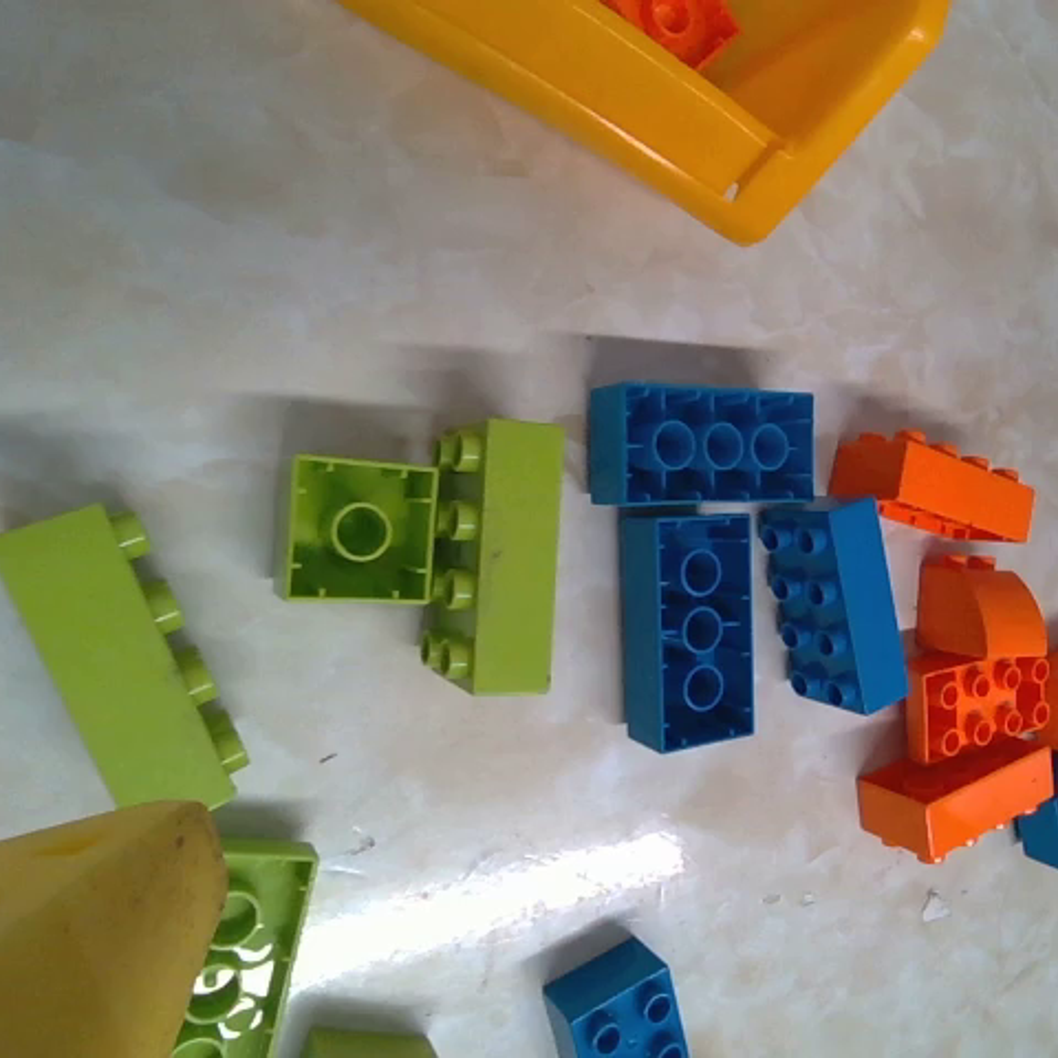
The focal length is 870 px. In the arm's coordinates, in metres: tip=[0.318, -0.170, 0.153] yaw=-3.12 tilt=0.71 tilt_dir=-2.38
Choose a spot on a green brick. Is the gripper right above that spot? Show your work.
Green brick: pixel (360, 516)
Spot straight below the gripper: (347, 671)
Gap right in the picture ~ -0.001 m
Gap up in the picture ~ 0.038 m
Picture right, in the arm's axes = (cos(yaw), sin(yaw)) = (cos(-3.12), sin(-3.12)) = (-1.000, -0.022)
Picture up, in the arm's axes = (-sin(yaw), cos(yaw)) = (0.022, -1.000)
Move = gap right * picture right + gap up * picture up = -0.001 * (-1.000, -0.022) + 0.038 * (0.022, -1.000) = (0.002, -0.038) m
New position = tip + move = (0.318, -0.170) + (0.002, -0.038) = (0.320, -0.208) m
Distance to move = sqrt(0.002**2 + (-0.038)**2) = 0.038 m
Lined up (within 0.02 m)? 0.038 >= 0.02, so no
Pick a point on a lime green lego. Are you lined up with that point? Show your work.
Lime green lego: pixel (488, 640)
Spot straight below the gripper: (347, 671)
Gap right in the picture ~ 0.024 m
Gap up in the picture ~ 0.009 m
Picture right, in the arm's axes = (cos(yaw), sin(yaw)) = (cos(-3.12), sin(-3.12)) = (-1.000, -0.022)
Picture up, in the arm's axes = (-sin(yaw), cos(yaw)) = (0.022, -1.000)
Move = gap right * picture right + gap up * picture up = 0.024 * (-1.000, -0.022) + 0.009 * (0.022, -1.000) = (-0.024, -0.010) m
New position = tip + move = (0.318, -0.170) + (-0.024, -0.010) = (0.294, -0.180) m
Distance to move = sqrt((-0.024)**2 + (-0.010)**2) = 0.026 m
Lined up (within 0.02 m)? 0.026 >= 0.02, so no
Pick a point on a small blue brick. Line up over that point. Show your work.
Small blue brick: pixel (664, 441)
Spot straight below the gripper: (347, 671)
Gap right in the picture ~ 0.080 m
Gap up in the picture ~ 0.059 m
Picture right, in the arm's axes = (cos(yaw), sin(yaw)) = (cos(-3.12), sin(-3.12)) = (-1.000, -0.022)
Picture up, in the arm's axes = (-sin(yaw), cos(yaw)) = (0.022, -1.000)
Move = gap right * picture right + gap up * picture up = 0.080 * (-1.000, -0.022) + 0.059 * (0.022, -1.000) = (-0.079, -0.061) m
New position = tip + move = (0.318, -0.170) + (-0.079, -0.061) = (0.239, -0.231) m
Distance to move = sqrt((-0.079)**2 + (-0.061)**2) = 0.100 m
Lined up to begin with (within 0.02 m)? 0.100 >= 0.02, so no
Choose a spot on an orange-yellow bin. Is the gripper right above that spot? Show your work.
Orange-yellow bin: pixel (732, 142)
Spot straight below the gripper: (347, 671)
Gap right in the picture ~ 0.082 m
Gap up in the picture ~ 0.132 m
Picture right, in the arm's axes = (cos(yaw), sin(yaw)) = (cos(-3.12), sin(-3.12)) = (-1.000, -0.022)
Picture up, in the arm's axes = (-sin(yaw), cos(yaw)) = (0.022, -1.000)
Move = gap right * picture right + gap up * picture up = 0.082 * (-1.000, -0.022) + 0.132 * (0.022, -1.000) = (-0.079, -0.134) m
New position = tip + move = (0.318, -0.170) + (-0.079, -0.134) = (0.239, -0.304) m
Distance to move = sqrt((-0.079)**2 + (-0.134)**2) = 0.156 m
Lined up (within 0.02 m)? 0.156 >= 0.02, so no
